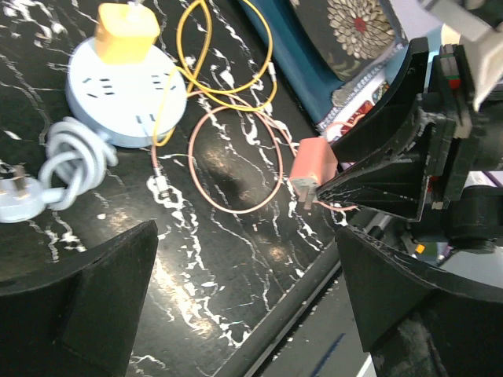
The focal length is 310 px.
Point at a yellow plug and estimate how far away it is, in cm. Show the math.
Location: (128, 29)
Endpoints: (95, 32), (159, 32)
Span in pixels = 159 - 95 = 64 px
True span: about 4.9 cm
Depth = focal length * true span / span in pixels = 310 * 4.9 / 64 = 23.7 cm
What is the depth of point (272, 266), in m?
0.366
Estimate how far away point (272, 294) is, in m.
0.361
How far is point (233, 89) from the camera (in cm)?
36.4
